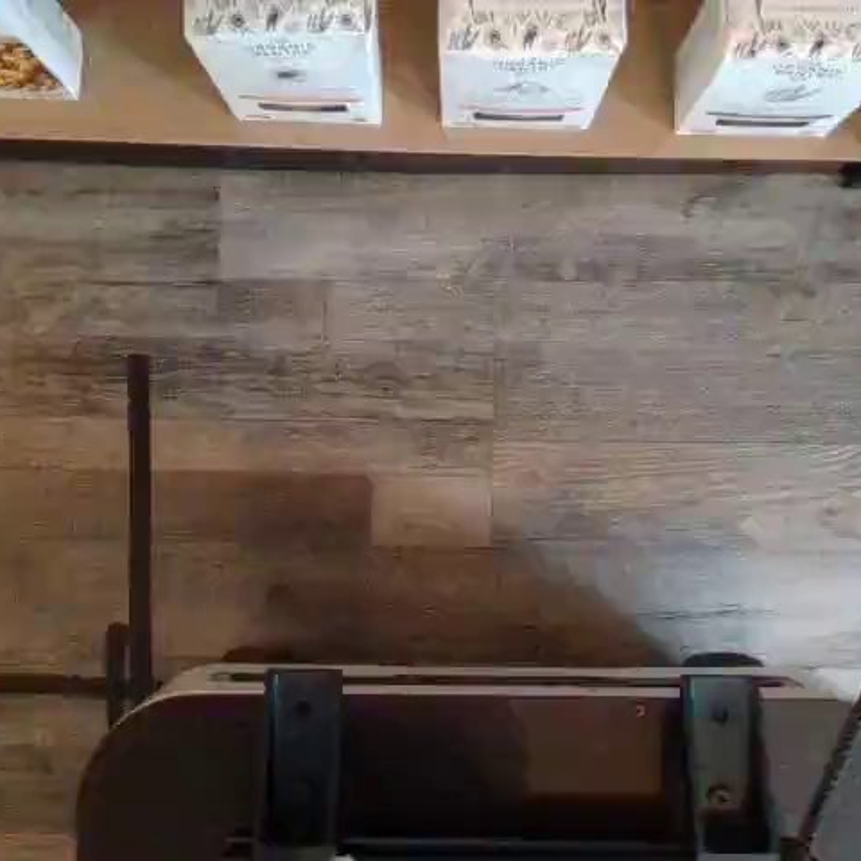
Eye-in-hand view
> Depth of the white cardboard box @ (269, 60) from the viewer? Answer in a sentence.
Relative to the camera, the white cardboard box @ (269, 60) sits at a depth of 0.760 m.
